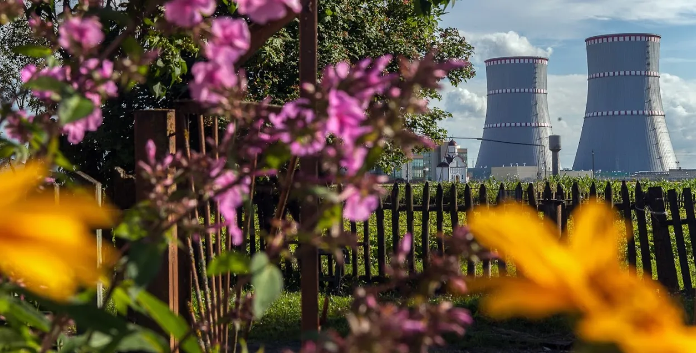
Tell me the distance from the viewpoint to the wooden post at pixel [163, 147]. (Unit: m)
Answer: Around 4.11 m.
